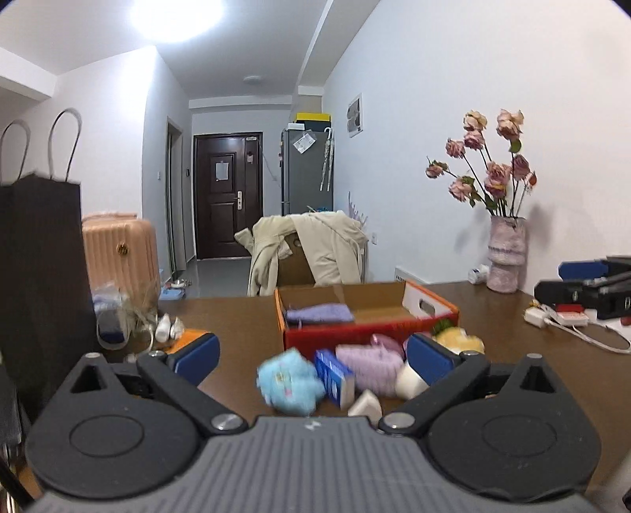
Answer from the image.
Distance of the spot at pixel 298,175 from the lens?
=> 3.12 metres
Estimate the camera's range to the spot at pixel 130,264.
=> 0.56 metres
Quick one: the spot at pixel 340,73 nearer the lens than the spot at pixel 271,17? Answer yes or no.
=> No
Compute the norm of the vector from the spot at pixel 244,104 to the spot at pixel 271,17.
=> 2.28 metres
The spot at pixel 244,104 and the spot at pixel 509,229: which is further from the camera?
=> The spot at pixel 244,104
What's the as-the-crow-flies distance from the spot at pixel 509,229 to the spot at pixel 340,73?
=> 2.66 metres
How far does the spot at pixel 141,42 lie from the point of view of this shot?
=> 1.92 metres
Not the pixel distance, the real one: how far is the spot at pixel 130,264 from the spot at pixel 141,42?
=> 2.90 metres
